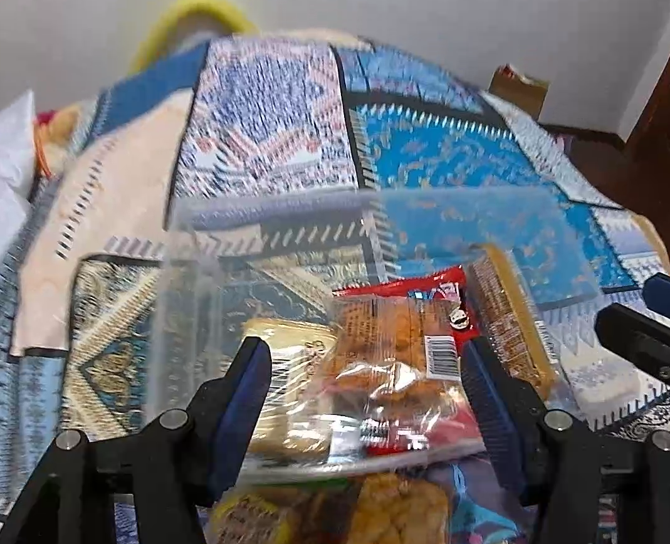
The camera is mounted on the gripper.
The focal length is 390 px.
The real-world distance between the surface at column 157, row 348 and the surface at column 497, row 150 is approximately 40 centimeters.
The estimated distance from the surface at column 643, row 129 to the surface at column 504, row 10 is 111 centimeters.
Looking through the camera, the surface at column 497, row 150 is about 40 centimeters away.
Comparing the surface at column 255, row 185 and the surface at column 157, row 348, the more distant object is the surface at column 255, row 185.
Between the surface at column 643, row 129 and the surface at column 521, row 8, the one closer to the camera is the surface at column 521, row 8.
